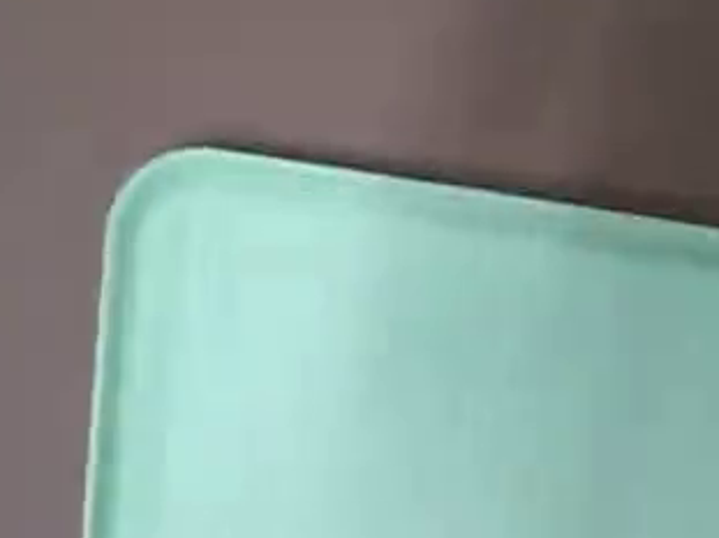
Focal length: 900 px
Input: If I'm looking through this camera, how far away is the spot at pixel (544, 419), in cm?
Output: 30.8 cm
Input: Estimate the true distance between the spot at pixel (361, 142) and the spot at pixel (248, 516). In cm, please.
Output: 14.0 cm
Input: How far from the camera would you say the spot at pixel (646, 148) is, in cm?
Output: 29.7 cm
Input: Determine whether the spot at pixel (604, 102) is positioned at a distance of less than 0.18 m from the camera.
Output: no
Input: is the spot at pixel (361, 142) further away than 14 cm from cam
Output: yes
